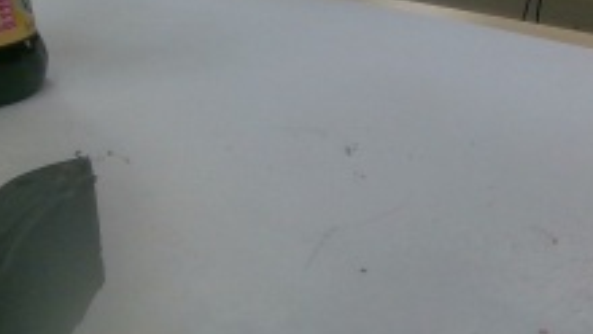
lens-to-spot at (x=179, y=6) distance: 50.3 cm
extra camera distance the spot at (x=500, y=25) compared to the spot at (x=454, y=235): 28.2 cm
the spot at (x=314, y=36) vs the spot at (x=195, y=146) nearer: The spot at (x=195, y=146)
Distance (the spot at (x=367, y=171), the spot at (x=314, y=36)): 19.3 cm
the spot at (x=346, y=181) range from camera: 26.6 cm
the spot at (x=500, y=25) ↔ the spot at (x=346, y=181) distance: 32.3 cm
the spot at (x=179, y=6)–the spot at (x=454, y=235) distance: 35.8 cm
